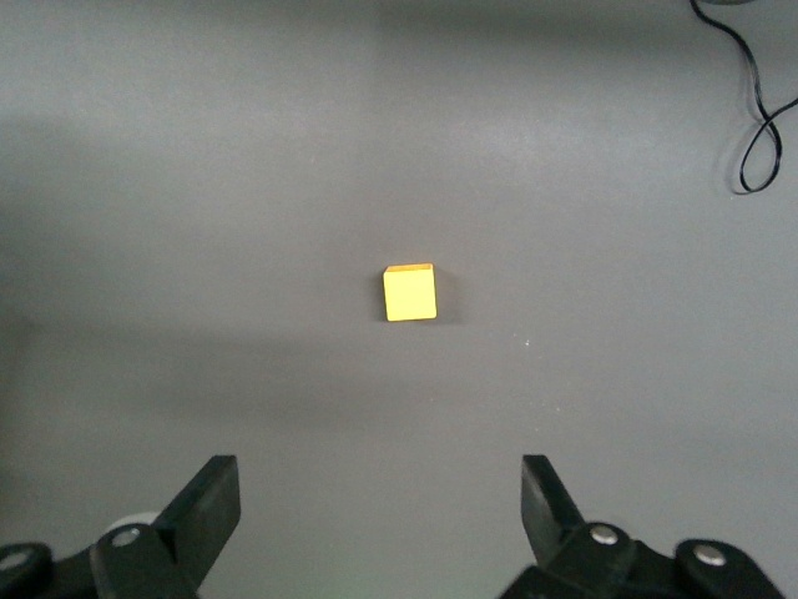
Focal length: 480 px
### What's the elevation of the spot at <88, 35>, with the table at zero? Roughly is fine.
Its height is 0 cm.

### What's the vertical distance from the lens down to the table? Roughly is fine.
It's 53 cm up.

